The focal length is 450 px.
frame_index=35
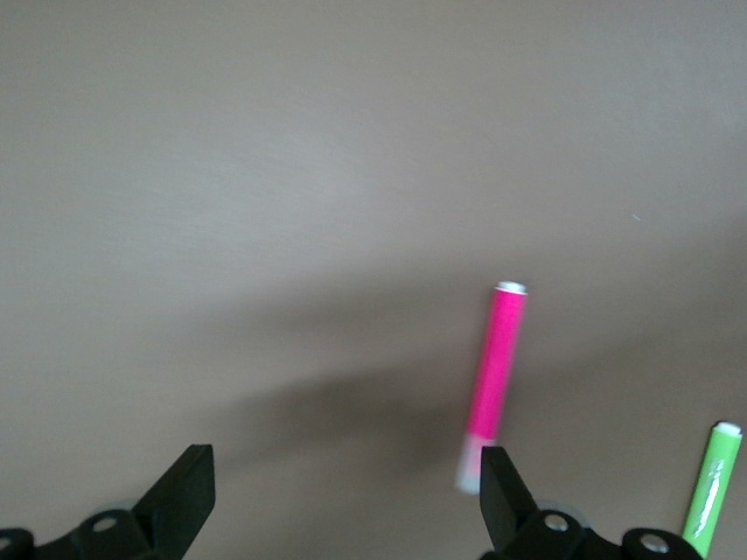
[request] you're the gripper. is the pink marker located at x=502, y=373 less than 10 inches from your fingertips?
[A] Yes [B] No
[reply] A
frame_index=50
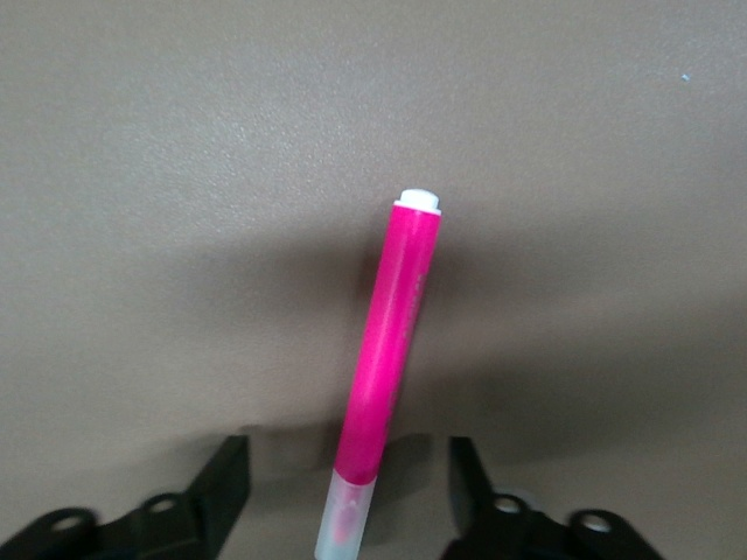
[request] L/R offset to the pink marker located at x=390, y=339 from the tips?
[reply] right by 0.6 inches
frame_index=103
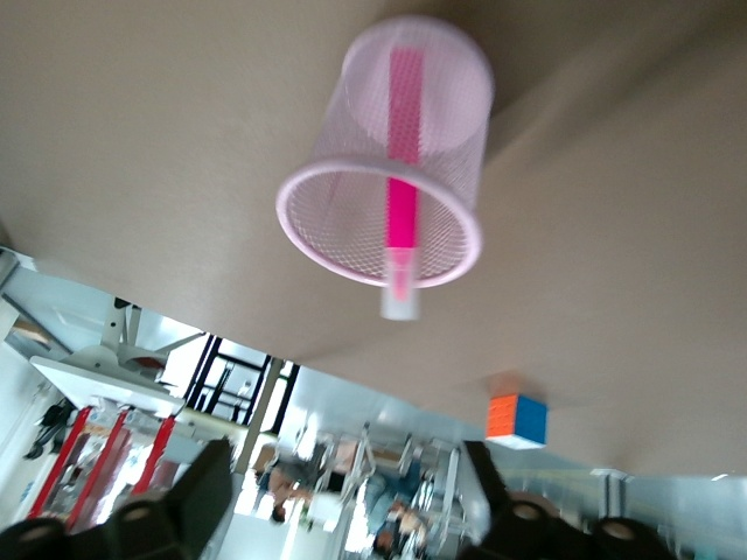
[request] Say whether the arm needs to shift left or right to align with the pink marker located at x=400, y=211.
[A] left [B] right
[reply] B
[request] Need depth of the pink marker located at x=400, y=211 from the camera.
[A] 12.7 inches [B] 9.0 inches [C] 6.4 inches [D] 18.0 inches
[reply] B
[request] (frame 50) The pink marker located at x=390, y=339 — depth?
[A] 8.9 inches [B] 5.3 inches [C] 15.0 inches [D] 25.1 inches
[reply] B
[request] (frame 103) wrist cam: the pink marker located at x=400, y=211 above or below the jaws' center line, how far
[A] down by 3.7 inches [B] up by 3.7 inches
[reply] B
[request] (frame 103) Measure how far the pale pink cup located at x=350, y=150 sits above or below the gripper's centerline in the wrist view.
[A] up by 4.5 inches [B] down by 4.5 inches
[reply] A
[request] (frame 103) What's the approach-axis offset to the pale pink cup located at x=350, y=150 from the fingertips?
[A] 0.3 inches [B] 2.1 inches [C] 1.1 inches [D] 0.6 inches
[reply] C
